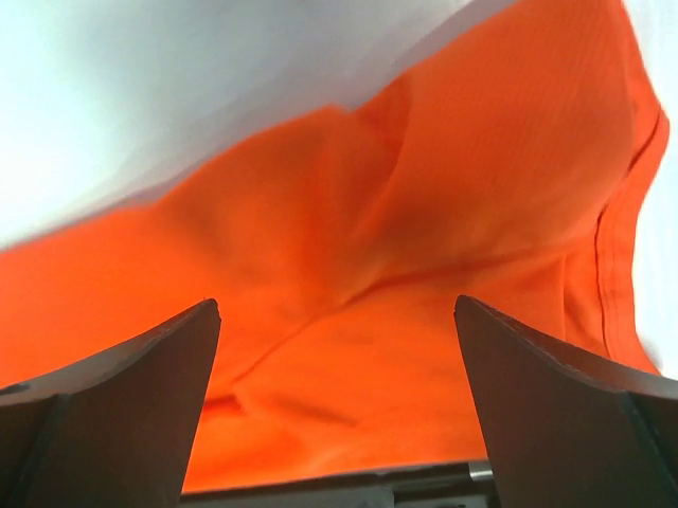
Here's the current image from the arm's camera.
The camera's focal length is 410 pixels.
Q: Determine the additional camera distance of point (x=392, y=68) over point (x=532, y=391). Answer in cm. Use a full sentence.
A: In this image, point (x=392, y=68) is behind point (x=532, y=391) by roughly 4.3 centimeters.
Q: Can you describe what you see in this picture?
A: A crumpled bright orange-red cloth lies on a pale surface, with two dark gripper fingers in the lower corners and a dark strip along the bottom edge.
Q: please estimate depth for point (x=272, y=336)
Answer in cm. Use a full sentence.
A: Point (x=272, y=336) is at a depth of 20.1 centimeters.
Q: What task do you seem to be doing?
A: I seem to be handling a piece of fabric, perhaps to pick it up, fold it or smooth it out.
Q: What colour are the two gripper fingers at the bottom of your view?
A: Dark grey
